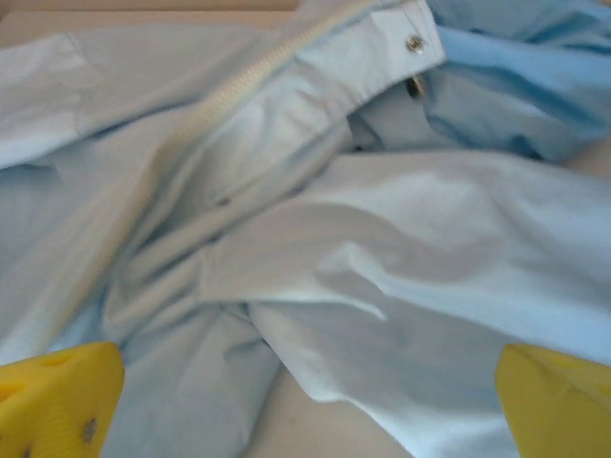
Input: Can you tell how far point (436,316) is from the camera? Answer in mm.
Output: Approximately 210 millimeters.
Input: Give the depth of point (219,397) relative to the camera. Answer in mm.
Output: Approximately 226 millimeters.
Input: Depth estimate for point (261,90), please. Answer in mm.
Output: Approximately 227 millimeters.
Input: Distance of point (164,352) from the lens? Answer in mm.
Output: Approximately 238 millimeters.
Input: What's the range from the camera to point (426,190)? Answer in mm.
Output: Approximately 216 millimeters.
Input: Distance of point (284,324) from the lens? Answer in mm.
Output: Approximately 210 millimeters.
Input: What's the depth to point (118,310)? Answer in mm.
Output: Approximately 239 millimeters.
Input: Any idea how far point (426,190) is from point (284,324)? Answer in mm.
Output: Approximately 112 millimeters.
